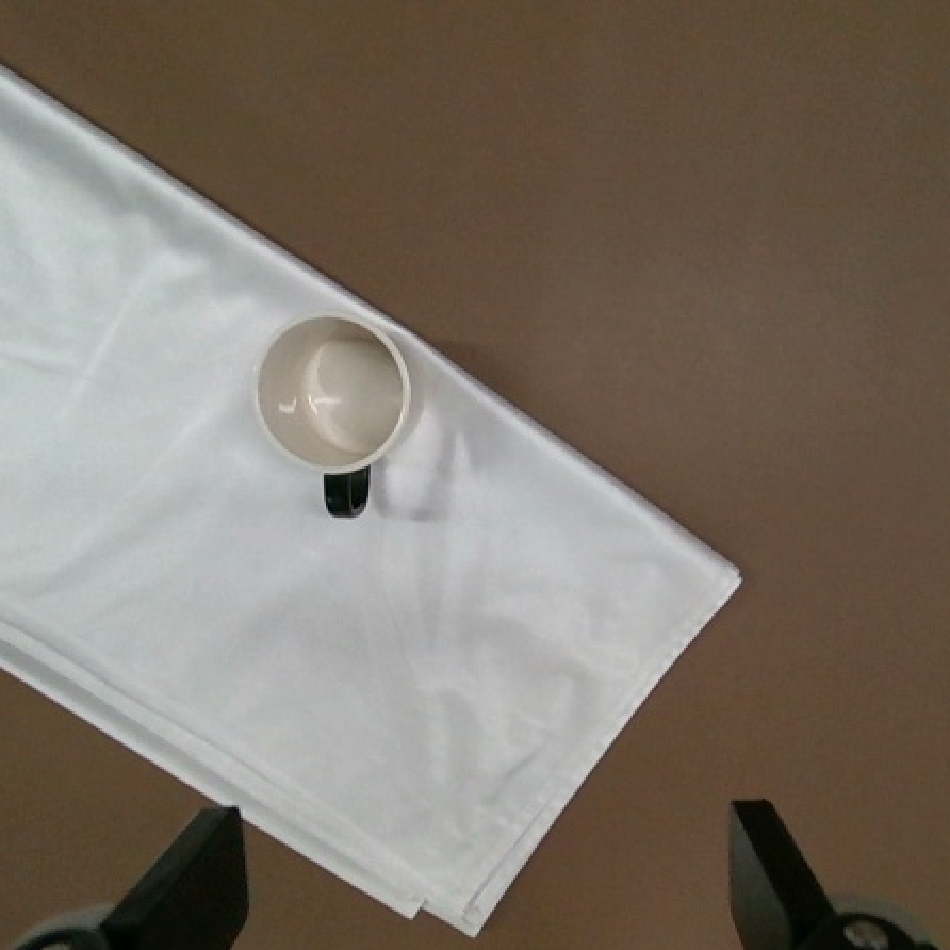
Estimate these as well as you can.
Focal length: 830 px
Query: Estimate depth: the cup. Answer in mm.
Result: 564
Query: How far across, left or right, is the cup from the jaws (mm)? Use signs: + is right.
Result: -129
